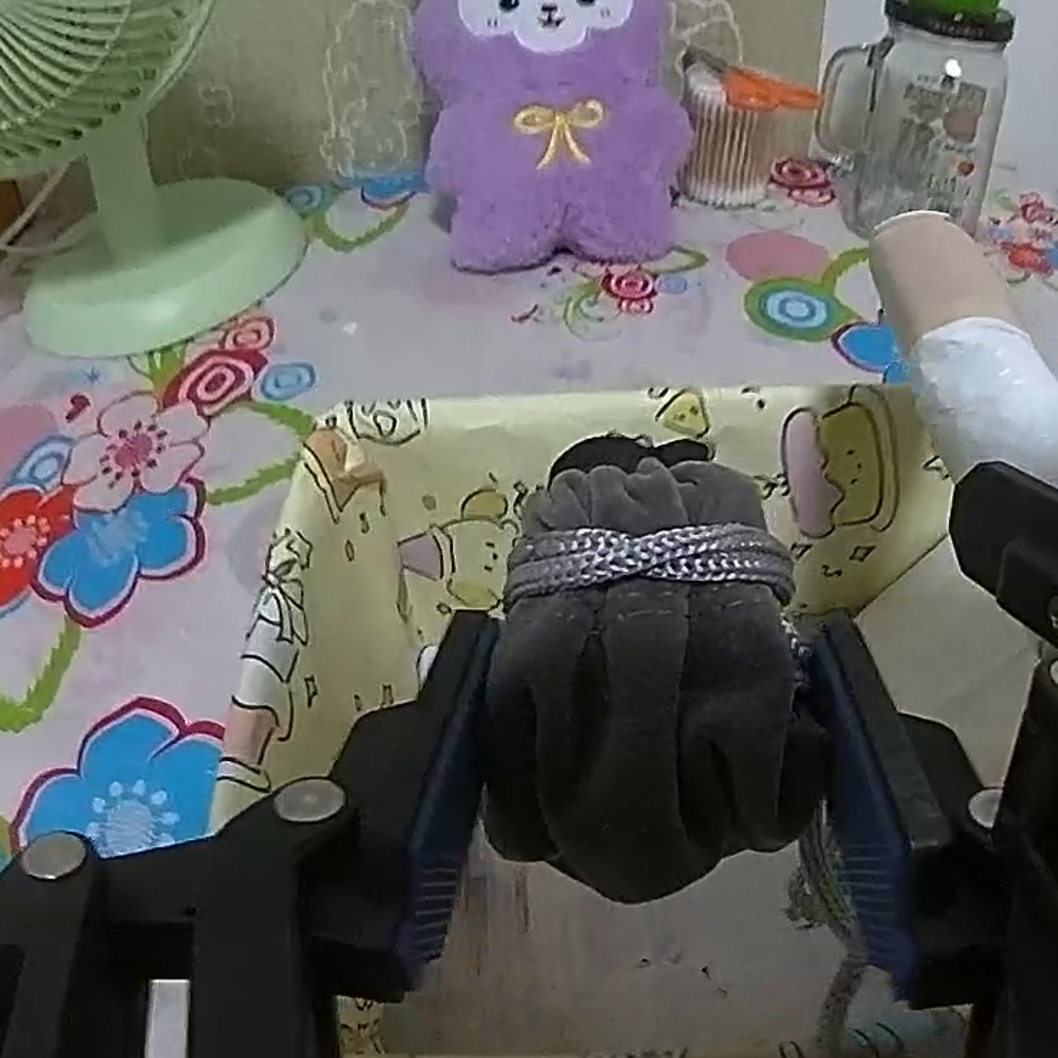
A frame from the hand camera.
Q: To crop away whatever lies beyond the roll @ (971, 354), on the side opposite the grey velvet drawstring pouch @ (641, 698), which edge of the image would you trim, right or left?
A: Right
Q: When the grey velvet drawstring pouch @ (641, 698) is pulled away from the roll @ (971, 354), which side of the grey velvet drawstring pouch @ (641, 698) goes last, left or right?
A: Right
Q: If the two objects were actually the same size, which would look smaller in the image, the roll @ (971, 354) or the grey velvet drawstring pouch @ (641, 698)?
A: The roll
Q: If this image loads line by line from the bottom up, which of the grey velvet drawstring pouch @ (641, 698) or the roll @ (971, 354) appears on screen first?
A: The grey velvet drawstring pouch
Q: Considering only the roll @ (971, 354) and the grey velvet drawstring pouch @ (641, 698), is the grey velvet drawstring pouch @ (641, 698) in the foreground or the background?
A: The foreground
